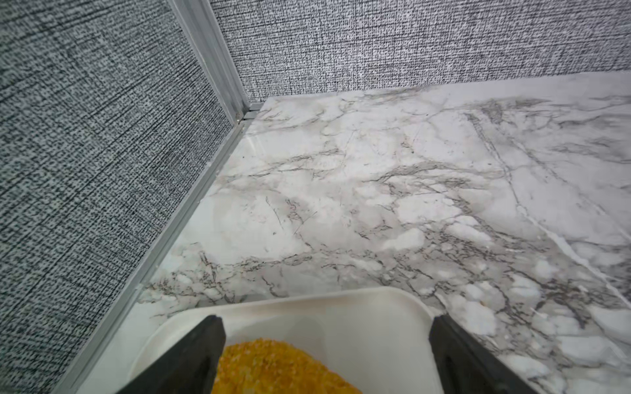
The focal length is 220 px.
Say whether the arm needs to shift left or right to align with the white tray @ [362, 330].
right
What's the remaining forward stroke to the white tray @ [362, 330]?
3.7 centimeters
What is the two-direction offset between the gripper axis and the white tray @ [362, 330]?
right 2.8 centimeters, down 5.8 centimeters
